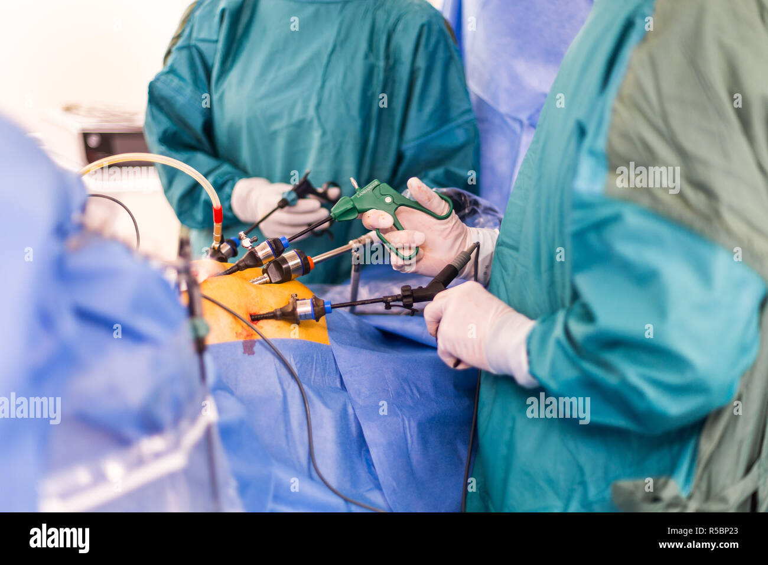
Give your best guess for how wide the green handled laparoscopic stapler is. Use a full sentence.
Edge to edge, the green handled laparoscopic stapler spans 9.2 centimeters.
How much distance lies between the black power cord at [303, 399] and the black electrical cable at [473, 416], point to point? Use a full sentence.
The black electrical cable at [473, 416] lies at a distance from the black power cord at [303, 399] of about 19.8 centimeters.
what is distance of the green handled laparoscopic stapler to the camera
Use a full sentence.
The estimated depth of the green handled laparoscopic stapler from the camera is 92.8 centimeters.
